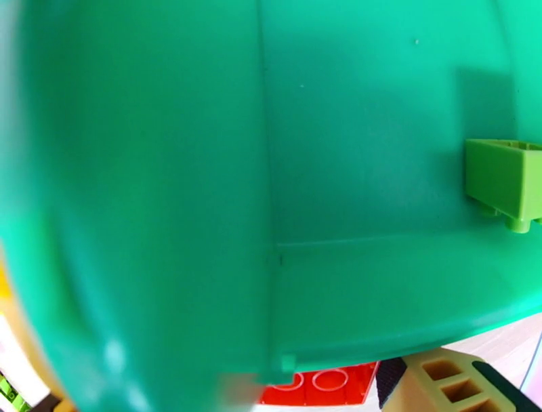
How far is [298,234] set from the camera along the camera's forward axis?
0.093m

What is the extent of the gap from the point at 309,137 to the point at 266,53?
1.17 inches

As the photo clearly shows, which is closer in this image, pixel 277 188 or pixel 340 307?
pixel 340 307

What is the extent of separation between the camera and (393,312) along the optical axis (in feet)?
0.203

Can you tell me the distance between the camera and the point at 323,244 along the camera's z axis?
0.093 meters

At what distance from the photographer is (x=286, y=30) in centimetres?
7.5

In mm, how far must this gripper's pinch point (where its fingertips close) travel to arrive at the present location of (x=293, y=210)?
50

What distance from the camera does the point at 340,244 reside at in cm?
9.1

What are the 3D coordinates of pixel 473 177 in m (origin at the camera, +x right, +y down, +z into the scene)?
(0.066, -0.012, 0.078)

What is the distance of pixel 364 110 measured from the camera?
0.080m

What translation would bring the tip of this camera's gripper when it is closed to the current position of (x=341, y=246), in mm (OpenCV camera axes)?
(18, -38, 1)

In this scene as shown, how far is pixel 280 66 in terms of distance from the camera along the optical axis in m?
0.078

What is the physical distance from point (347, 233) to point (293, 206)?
0.066ft

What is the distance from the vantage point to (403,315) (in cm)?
6.0

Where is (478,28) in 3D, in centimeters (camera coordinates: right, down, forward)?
(7.7, -7.2, 6.8)

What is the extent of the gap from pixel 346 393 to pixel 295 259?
0.181ft

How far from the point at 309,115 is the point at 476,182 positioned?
0.197 feet

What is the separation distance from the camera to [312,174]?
87 mm

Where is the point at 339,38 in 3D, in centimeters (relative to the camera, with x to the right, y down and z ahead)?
(1.9, -5.5, 7.5)

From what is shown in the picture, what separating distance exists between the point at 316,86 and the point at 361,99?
14mm

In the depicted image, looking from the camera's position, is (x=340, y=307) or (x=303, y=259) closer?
(x=340, y=307)

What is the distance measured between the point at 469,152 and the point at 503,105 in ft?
0.095
